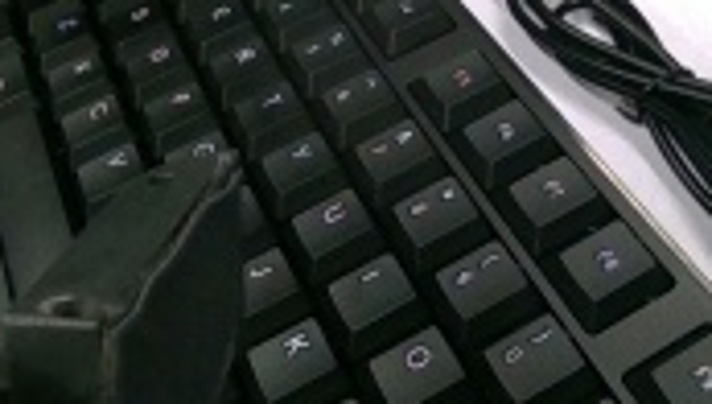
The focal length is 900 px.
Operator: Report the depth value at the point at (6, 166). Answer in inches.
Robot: Around 8.7 in.
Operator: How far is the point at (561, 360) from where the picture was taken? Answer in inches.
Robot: Around 6.1 in.
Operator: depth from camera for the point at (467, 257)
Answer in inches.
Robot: Around 6.8 in.
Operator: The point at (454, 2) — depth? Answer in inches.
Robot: Around 8.7 in.
